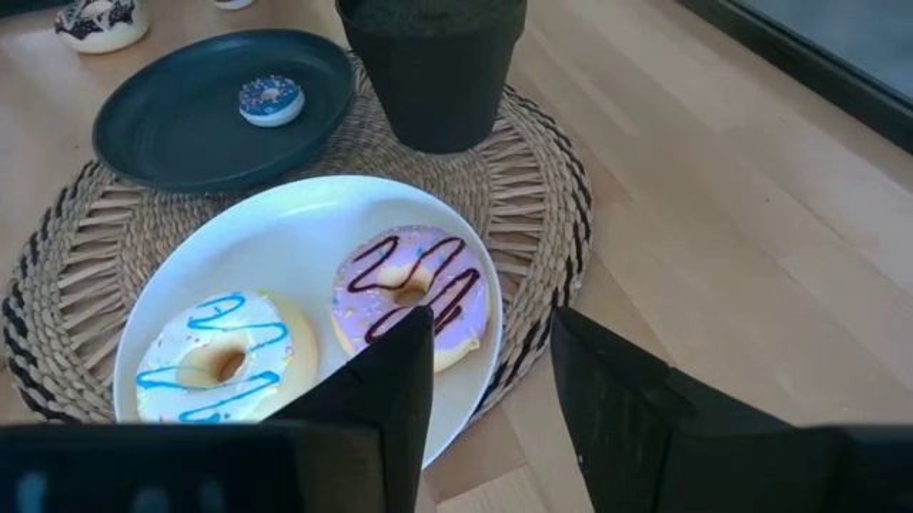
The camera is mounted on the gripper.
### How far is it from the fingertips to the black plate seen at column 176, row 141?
Something like 347 millimetres.

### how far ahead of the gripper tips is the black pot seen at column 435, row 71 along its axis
202 millimetres forward.

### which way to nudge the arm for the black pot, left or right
Confirmed: left.

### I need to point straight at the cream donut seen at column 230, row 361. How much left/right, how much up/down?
Shift 121 millimetres left and 73 millimetres down.

